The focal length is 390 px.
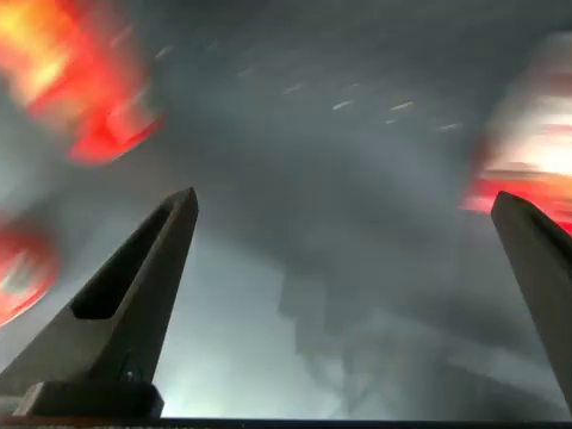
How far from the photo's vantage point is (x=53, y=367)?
0.070 meters

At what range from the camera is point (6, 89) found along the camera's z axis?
36.7 cm

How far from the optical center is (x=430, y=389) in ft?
0.851

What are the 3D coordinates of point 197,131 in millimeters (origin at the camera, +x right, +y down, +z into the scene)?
(-77, -73, 350)

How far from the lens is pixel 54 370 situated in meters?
0.070

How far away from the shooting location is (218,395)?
10.38 inches

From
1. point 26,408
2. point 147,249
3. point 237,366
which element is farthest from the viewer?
point 237,366

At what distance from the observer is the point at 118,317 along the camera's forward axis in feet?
0.260

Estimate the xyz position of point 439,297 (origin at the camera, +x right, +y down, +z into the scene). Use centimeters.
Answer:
(11.6, 6.3, 28.6)

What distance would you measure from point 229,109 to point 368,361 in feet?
0.800

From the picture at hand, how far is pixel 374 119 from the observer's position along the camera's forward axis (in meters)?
0.340

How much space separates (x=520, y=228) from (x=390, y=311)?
7.62 inches

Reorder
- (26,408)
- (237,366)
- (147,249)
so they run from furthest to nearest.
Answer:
1. (237,366)
2. (147,249)
3. (26,408)

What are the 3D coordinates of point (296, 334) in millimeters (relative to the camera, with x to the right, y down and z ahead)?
(8, 86, 279)

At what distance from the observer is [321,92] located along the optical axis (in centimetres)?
35.0

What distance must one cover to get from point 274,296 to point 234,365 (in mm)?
55

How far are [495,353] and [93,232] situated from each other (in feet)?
1.030

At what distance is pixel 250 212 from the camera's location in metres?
0.322

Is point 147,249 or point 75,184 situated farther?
point 75,184

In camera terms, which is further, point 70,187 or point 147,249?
point 70,187

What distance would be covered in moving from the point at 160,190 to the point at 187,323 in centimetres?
11.2

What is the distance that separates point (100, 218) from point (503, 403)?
327mm

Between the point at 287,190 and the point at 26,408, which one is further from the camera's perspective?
the point at 287,190
